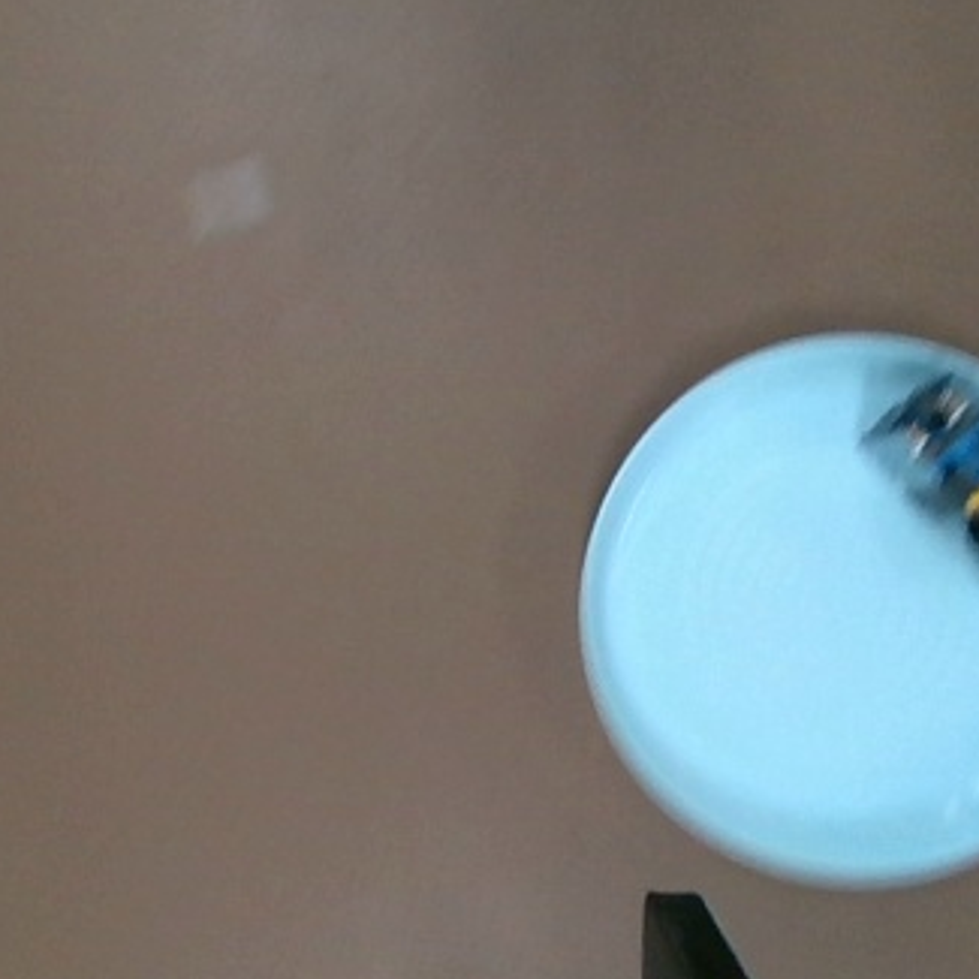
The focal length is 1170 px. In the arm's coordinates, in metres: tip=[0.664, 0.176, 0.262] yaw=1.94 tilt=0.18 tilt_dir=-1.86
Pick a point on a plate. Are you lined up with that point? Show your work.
Plate: at (823, 688)
Going straight down, the gripper lands at: (457, 663)
Offset right in the picture ≈ 0.132 m
Offset up in the picture ≈ -0.009 m
Picture right, in the arm's axes = (cos(yaw), sin(yaw)) = (cos(1.94), sin(1.94)) = (-0.361, 0.933)
Picture up, in the arm's axes = (-sin(yaw), cos(yaw)) = (-0.933, -0.361)
Move = offset right × picture right + offset up × picture up = 0.132 × (-0.361, 0.933) + (-0.009) × (-0.933, -0.361) = (-0.039, 0.126) m
Goal = tip + move = (0.664, 0.176) + (-0.039, 0.126) = (0.625, 0.302) m
Distance to move = √((-0.039)² + 0.126²) = 0.132 m
Lined up (within 0.02 m)? 0.132 ≥ 0.02, so no
